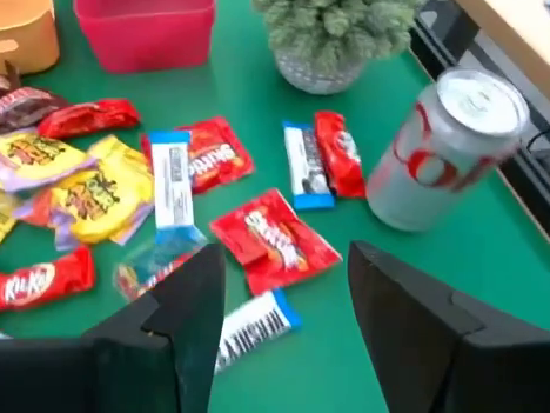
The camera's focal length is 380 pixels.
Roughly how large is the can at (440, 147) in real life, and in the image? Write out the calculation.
Actual span ≈ 12.7 cm
Opposite edges: (372, 210), (510, 84)
Apparent span = √((510 - 372)² + (210 - 84)²) = 187 px
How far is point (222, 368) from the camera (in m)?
0.25
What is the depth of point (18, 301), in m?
0.25
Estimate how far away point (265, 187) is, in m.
0.33
